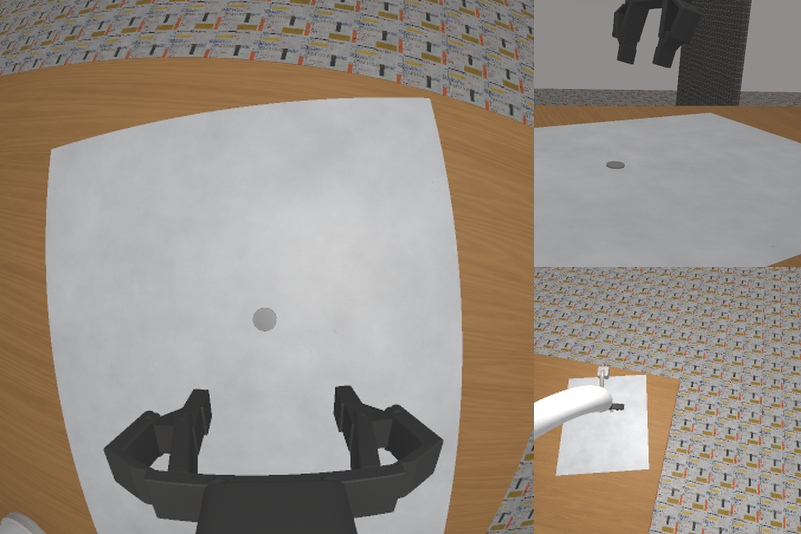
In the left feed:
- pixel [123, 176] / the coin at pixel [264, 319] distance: 173 mm
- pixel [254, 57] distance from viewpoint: 1077 mm
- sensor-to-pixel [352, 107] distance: 256 mm
